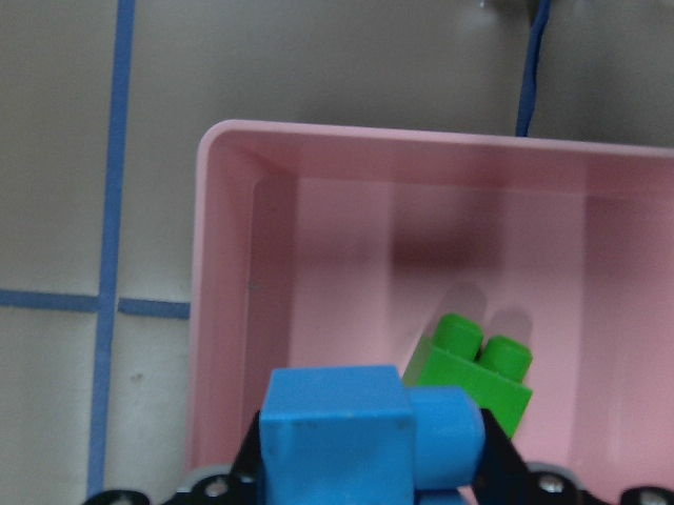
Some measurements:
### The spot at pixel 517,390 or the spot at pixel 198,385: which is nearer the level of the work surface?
the spot at pixel 517,390

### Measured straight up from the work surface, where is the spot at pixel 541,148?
roughly 104 millimetres

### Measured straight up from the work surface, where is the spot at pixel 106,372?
roughly 0 millimetres

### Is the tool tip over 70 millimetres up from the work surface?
yep

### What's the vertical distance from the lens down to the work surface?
roughly 302 millimetres

